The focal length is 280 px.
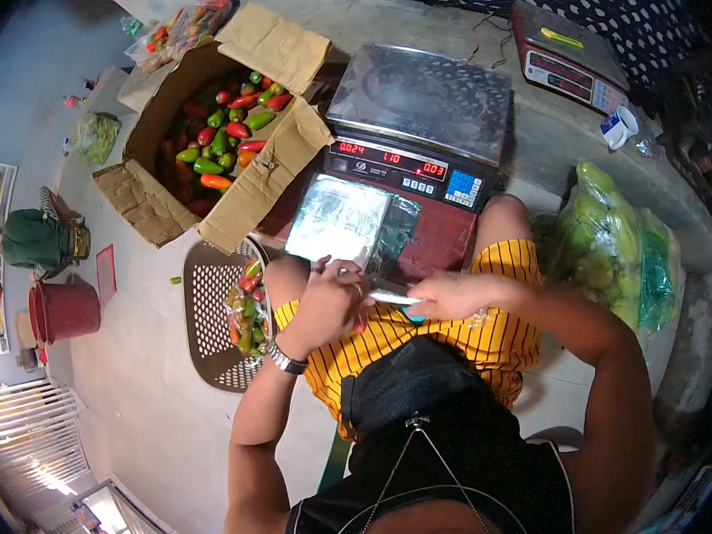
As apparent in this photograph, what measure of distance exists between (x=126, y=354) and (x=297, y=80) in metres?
1.658

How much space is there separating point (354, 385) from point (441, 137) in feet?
1.521

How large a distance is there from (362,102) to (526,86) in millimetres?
444

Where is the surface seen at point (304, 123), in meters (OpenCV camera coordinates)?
(-0.095, -0.265, 0.454)

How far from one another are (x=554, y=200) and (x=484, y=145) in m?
0.707

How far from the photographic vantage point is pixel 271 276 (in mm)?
570

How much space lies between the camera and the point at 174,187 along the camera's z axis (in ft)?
1.835

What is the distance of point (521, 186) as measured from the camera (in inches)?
35.22

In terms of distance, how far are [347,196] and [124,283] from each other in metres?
1.481

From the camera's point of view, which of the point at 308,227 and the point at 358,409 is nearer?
the point at 358,409

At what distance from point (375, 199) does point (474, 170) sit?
0.701 feet

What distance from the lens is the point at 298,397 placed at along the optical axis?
92.7 cm

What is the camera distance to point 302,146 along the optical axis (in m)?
0.486

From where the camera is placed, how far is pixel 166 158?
0.539 meters

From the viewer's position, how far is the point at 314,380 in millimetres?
487

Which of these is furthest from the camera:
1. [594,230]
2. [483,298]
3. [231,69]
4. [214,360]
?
[214,360]

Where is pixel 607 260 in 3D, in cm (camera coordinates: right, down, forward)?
(58.8, -1.5, 44.0)

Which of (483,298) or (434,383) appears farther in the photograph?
(434,383)

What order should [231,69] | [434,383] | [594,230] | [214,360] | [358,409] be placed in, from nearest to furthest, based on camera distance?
[434,383]
[358,409]
[594,230]
[231,69]
[214,360]

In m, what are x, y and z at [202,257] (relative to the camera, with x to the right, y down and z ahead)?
(-0.472, -0.028, 0.753)

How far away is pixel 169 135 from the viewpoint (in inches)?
20.91

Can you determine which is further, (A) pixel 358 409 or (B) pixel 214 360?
(B) pixel 214 360

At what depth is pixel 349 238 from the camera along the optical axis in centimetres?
57.1
